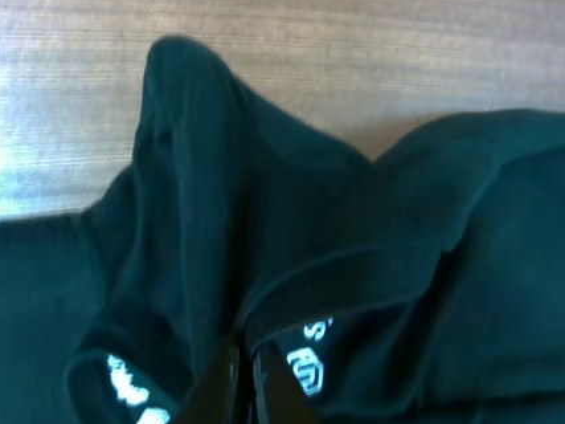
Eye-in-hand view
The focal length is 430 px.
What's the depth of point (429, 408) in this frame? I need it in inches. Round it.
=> About 10 inches from the camera.
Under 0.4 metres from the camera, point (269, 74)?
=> Yes
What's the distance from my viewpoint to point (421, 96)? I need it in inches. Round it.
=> Around 10 inches.
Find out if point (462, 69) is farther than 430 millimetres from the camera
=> No
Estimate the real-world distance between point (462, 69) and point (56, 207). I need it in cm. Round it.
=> Straight line: 25 centimetres.
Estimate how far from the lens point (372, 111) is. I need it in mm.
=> That's 253 millimetres.
